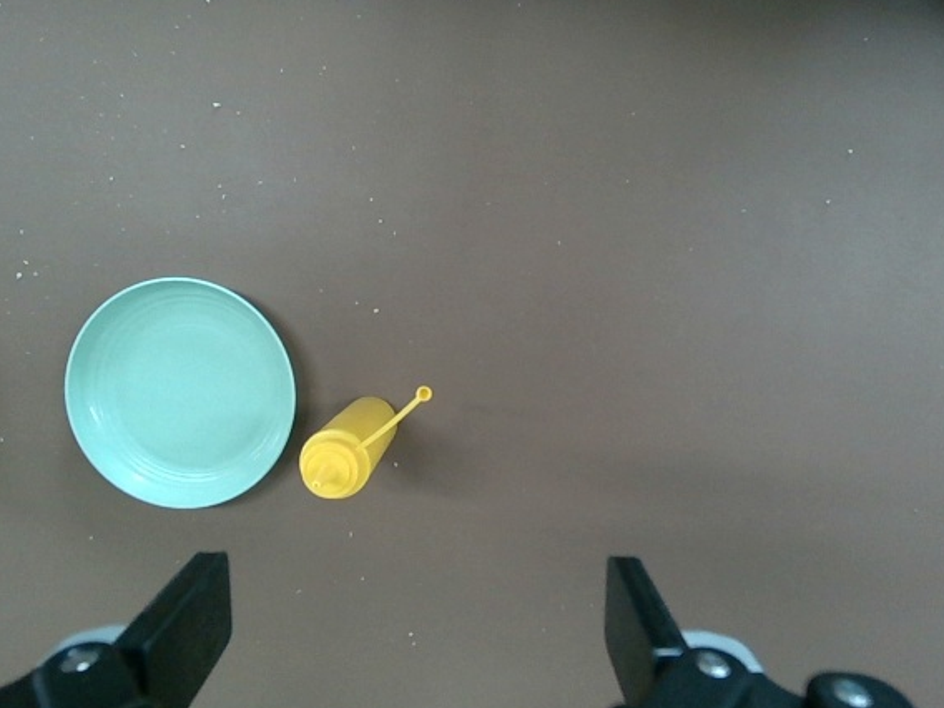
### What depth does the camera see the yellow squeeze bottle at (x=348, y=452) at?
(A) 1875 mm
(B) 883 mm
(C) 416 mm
C

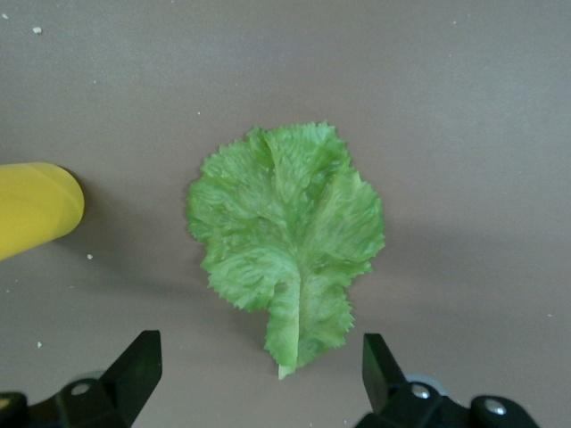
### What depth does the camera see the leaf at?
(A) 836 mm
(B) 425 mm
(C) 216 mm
C

